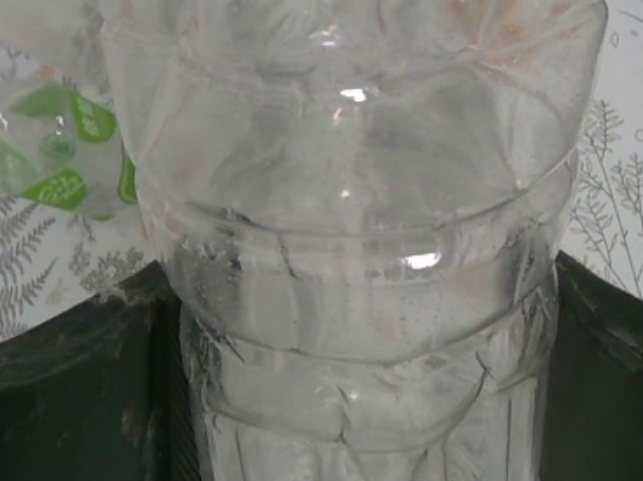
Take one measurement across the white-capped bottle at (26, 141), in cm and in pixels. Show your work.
True span: about 6.3 cm
Endpoints: (12, 194), (42, 81)
Apparent span = sqrt((42 - 12)^2 + (194 - 81)^2) = 117 px
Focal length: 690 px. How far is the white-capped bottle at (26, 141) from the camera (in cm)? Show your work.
Depth = focal length * true span / apparent span = 690 * 6.3 / 117 = 37.2 cm
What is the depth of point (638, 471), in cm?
7.8
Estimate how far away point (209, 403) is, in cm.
10.9
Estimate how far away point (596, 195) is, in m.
0.371
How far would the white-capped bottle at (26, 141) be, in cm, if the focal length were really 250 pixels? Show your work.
Depth = focal length * true span / apparent span = 250 * 6.3 / 117 = 13.5 cm
